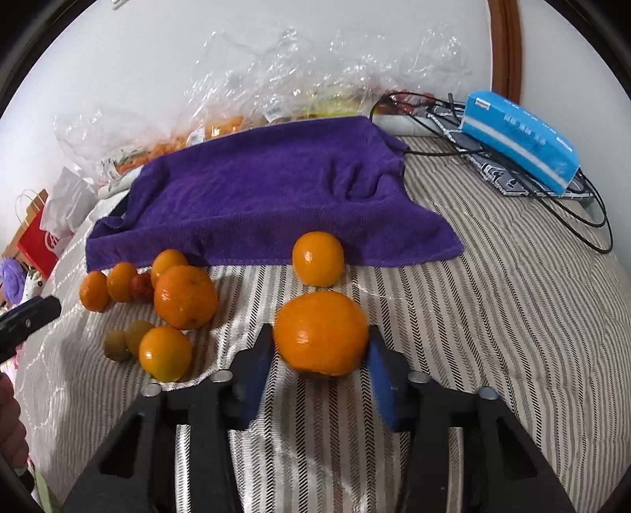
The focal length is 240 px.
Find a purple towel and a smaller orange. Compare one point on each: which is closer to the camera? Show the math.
Purple towel: pixel (268, 197), depth ≈ 21.9 cm
Smaller orange: pixel (318, 258), depth ≈ 13.6 cm
Comparison: 13.6 < 21.9
Answer: smaller orange
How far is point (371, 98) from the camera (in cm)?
27.4
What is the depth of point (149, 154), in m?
0.378
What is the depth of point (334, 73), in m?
0.298
